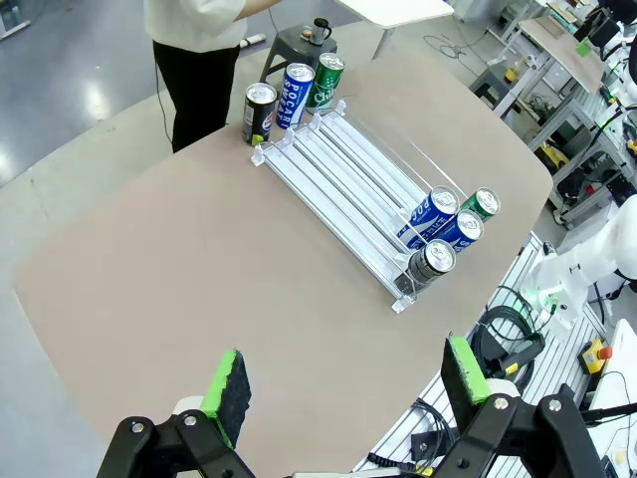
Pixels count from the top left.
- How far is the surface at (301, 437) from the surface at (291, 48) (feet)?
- 5.4 ft
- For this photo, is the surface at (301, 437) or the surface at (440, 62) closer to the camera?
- the surface at (301, 437)
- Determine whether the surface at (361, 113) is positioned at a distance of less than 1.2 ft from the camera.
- no
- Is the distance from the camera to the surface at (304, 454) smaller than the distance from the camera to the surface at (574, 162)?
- yes
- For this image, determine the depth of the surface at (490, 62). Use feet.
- 8.9 ft
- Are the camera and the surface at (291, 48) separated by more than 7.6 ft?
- no
